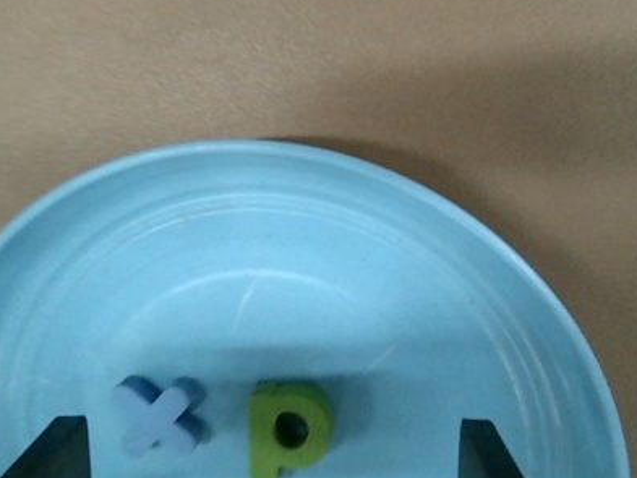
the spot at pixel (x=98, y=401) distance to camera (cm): 20.1
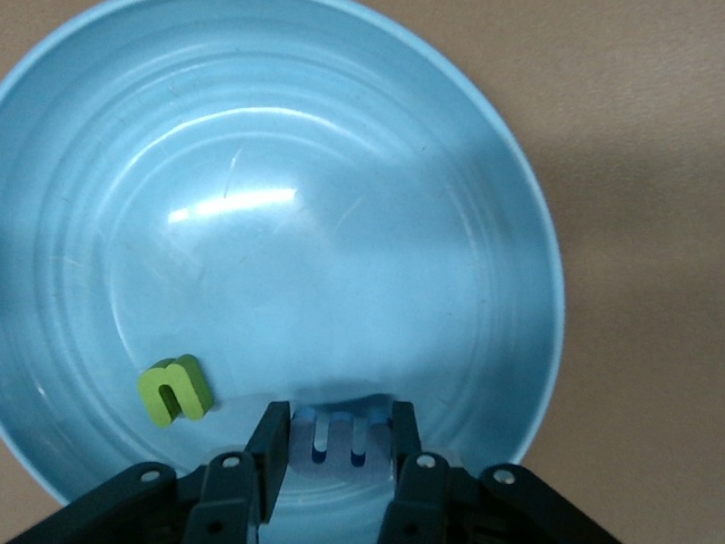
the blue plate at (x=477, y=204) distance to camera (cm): 14.0
